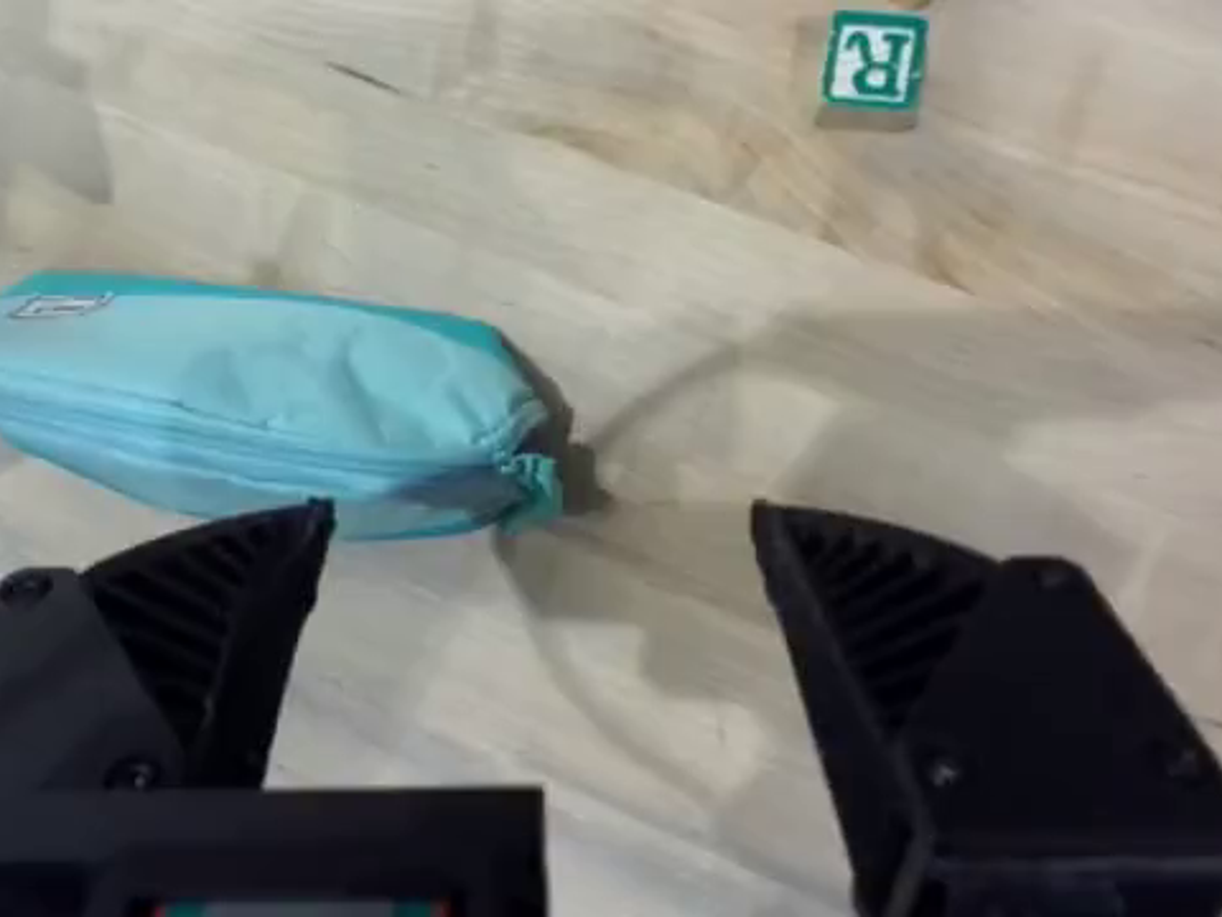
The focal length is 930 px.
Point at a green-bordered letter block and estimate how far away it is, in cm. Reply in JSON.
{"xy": [877, 59], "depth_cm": 29.4}
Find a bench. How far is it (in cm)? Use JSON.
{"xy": [1134, 383], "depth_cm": 31.4}
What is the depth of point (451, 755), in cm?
37.3
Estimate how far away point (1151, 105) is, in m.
0.307
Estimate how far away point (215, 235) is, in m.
0.379
